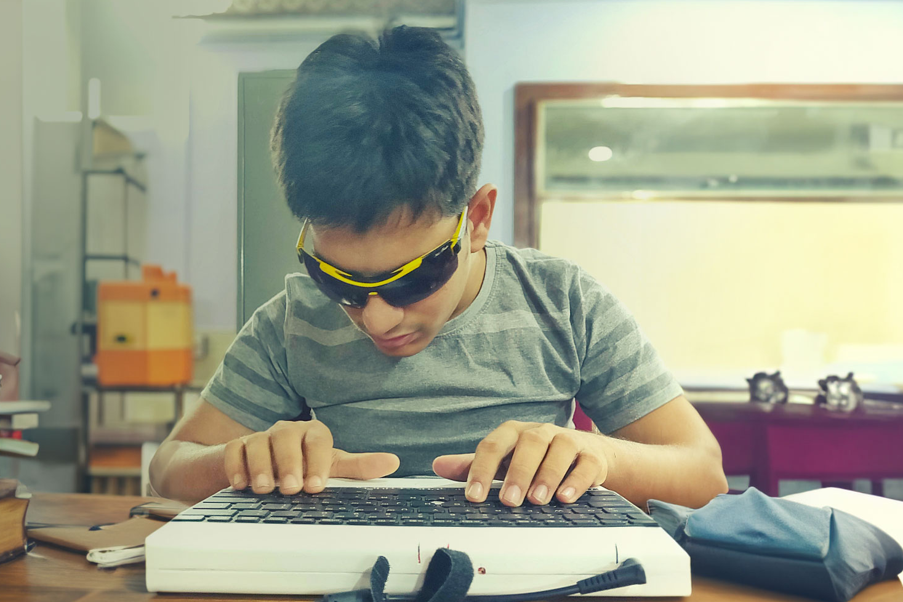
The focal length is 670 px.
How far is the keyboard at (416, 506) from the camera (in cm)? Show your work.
Endpoints: (186, 509), (648, 515)
True size ~ 31.3 cm
Apparent size = sqrt((648 - 186)**2 + (515 - 509)**2) = 462 px
Depth = focal length * true size / apparent size = 670 * 31.3 / 462 = 45.4 cm
